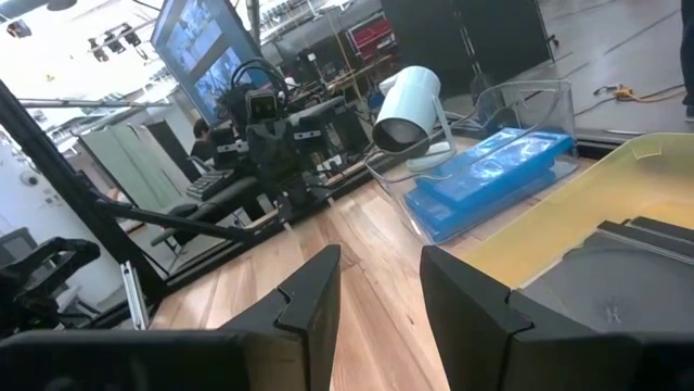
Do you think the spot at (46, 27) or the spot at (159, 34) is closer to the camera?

the spot at (159, 34)

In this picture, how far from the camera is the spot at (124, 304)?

0.74 meters

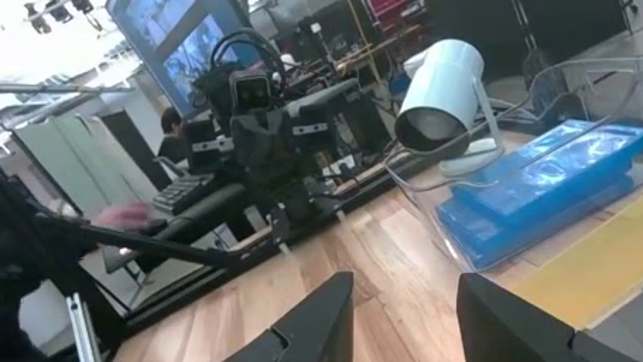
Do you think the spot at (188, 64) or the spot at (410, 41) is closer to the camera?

the spot at (188, 64)

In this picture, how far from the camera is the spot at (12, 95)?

4.16 meters

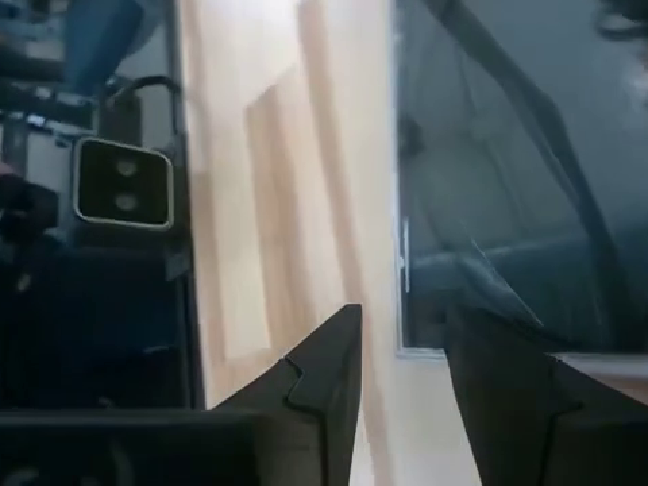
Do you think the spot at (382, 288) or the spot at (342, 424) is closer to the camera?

the spot at (342, 424)

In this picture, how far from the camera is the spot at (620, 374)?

0.08 meters

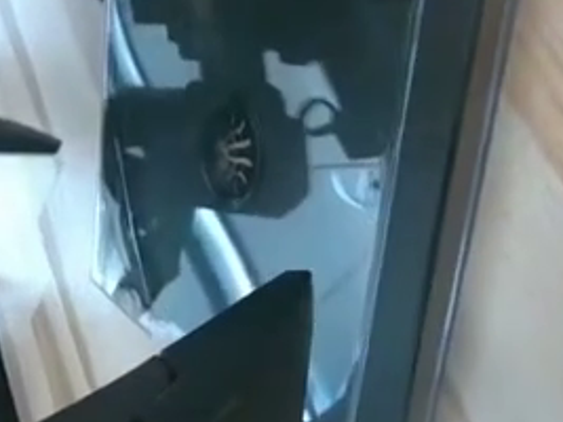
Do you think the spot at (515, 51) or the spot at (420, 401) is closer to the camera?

the spot at (515, 51)

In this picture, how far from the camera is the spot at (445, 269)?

0.11 meters

